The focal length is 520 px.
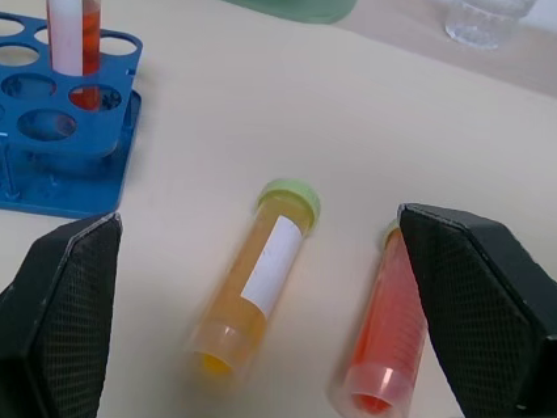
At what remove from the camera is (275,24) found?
509 mm

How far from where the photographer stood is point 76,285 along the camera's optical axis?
0.236ft

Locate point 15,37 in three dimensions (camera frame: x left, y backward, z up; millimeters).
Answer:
(157, -293, 103)

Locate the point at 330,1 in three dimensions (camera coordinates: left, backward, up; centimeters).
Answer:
(-5.6, -58.2, 22.8)

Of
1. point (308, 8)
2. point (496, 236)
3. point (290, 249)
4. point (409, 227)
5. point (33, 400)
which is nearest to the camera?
point (33, 400)

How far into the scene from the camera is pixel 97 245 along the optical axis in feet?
0.27

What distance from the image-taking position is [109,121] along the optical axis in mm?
259

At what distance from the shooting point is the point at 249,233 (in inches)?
10.12

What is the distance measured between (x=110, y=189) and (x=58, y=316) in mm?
219

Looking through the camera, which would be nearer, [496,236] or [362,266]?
[496,236]

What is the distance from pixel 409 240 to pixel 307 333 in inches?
5.88

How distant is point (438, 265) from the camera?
0.295 ft

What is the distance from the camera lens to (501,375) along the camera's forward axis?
0.07 m

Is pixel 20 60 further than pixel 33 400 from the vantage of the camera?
Yes

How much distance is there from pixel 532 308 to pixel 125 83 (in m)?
0.27

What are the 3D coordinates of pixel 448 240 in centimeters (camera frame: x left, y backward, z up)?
(-2.7, -8.5, -0.5)

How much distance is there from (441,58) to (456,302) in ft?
1.71

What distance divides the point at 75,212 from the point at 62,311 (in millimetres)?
203

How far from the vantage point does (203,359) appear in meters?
0.22

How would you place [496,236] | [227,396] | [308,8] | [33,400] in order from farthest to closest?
[308,8] → [227,396] → [496,236] → [33,400]

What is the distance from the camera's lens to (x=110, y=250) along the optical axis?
93mm

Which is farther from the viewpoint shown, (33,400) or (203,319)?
(203,319)

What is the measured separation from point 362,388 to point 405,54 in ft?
1.34
